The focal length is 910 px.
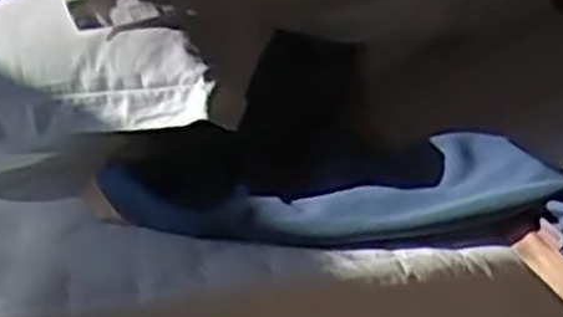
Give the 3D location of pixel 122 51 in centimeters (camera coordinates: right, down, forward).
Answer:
(-18.0, -12.2, 107.1)

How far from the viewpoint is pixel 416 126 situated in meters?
1.471

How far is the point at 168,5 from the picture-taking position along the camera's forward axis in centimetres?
108.9

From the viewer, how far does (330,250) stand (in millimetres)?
933

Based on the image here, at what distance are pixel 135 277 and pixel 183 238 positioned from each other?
0.245ft

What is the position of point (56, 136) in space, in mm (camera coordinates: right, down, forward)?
(-265, -26, 1117)

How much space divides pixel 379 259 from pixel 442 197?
11.1 cm

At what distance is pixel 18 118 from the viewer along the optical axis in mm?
1094

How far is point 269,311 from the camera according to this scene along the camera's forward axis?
0.825 m

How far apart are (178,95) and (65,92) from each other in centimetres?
14.1

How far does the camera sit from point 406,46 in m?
1.370

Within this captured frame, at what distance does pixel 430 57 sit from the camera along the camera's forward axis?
1441 mm

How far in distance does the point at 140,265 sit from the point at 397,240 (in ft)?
0.873

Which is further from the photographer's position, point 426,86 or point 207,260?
point 426,86

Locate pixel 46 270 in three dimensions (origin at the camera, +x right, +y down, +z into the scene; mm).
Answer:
(-228, 110, 913)

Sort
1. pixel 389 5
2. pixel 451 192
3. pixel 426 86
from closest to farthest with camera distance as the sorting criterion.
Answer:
pixel 451 192 < pixel 389 5 < pixel 426 86

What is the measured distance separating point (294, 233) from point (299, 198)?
6.6 cm

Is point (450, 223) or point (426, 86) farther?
point (426, 86)

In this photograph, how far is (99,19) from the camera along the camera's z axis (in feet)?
3.589

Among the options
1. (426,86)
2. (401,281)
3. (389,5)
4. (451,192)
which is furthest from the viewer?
(426,86)

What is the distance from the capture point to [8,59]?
3.886 feet

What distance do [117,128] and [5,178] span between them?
0.215 m

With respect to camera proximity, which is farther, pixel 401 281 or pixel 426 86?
pixel 426 86
